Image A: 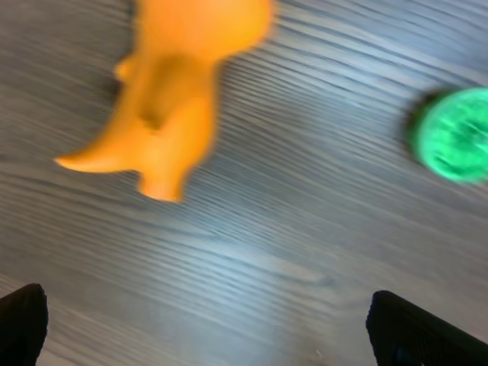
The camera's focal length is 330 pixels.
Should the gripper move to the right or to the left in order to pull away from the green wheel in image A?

Left

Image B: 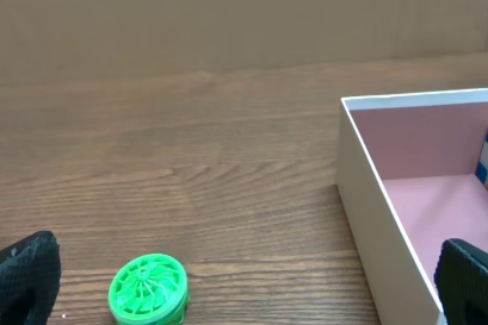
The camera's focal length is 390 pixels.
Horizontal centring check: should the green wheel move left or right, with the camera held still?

Right

